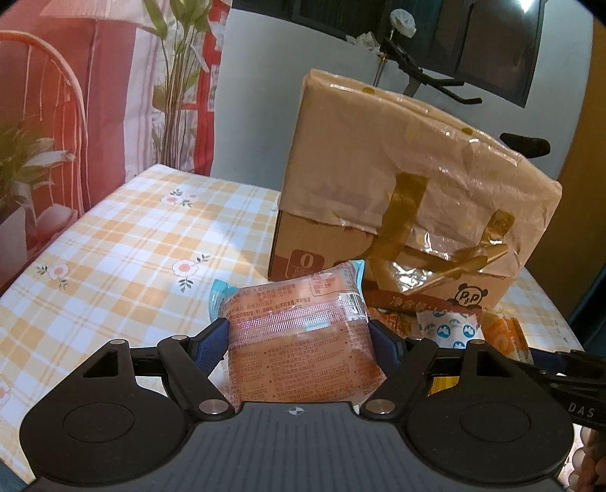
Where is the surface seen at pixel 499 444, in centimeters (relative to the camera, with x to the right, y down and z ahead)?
(4.2, 4.0, 3.8)

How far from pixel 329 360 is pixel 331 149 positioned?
0.565ft

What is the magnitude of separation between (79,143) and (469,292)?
589 millimetres

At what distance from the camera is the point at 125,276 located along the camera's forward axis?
27.3cm

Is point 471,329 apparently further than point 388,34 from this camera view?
No

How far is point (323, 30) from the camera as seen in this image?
3.730 ft

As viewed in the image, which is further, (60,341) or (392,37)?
(392,37)

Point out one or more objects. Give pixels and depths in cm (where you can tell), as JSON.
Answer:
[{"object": "blue-dotted white packet", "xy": [451, 329], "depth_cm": 26.6}, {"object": "yellow checked tablecloth", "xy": [132, 246], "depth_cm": 31.4}, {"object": "cardboard box", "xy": [398, 182], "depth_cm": 23.1}, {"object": "clear bread packet", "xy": [299, 341]}]

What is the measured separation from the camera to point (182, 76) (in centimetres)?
52.9

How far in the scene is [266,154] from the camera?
4.299 feet

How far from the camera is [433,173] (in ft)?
0.72

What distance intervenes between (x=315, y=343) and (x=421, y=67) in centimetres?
181.4

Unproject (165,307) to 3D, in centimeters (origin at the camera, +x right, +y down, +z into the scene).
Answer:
(-13.0, 5.1, 25.7)

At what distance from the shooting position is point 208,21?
50.5 centimetres

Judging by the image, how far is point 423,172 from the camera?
0.22 m

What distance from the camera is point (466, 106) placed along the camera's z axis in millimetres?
1129

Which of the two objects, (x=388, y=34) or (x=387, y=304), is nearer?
(x=387, y=304)

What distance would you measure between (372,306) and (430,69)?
5.489 feet
